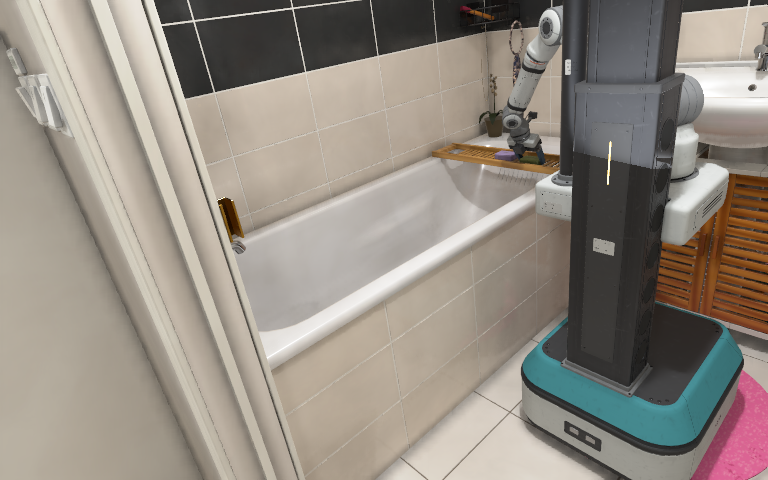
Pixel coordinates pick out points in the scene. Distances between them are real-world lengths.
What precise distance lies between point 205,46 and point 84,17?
3.090ft

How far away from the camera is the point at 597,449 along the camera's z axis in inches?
47.19

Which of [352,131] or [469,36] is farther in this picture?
[469,36]

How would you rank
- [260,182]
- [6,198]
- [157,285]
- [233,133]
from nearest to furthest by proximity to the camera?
[157,285] < [6,198] < [233,133] < [260,182]

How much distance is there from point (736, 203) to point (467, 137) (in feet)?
3.743

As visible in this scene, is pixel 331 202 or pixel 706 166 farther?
pixel 331 202

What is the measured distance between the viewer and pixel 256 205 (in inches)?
63.08

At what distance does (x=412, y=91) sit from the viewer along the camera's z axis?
1.953 m

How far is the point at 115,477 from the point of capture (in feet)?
3.703

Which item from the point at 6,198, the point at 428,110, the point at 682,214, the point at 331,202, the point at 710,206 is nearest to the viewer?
the point at 6,198

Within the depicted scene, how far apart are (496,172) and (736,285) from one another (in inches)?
39.41

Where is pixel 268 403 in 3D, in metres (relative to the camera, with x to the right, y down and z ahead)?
(-0.198, 0.280, 0.803)

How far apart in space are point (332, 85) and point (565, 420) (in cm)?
131.1

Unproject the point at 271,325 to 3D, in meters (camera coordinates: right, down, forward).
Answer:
(-0.393, 0.299, 1.639)

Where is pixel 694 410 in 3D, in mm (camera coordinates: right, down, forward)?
(727, 399, 1097)

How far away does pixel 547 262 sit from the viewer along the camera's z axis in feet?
5.571

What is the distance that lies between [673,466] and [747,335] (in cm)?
81.5

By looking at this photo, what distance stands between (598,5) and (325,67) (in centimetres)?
101.1

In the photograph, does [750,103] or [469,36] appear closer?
[750,103]

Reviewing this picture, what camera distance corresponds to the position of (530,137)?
66.00 inches

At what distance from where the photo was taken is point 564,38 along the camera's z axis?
1017 millimetres

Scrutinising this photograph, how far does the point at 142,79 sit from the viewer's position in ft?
1.841

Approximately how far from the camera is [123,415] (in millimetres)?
1106
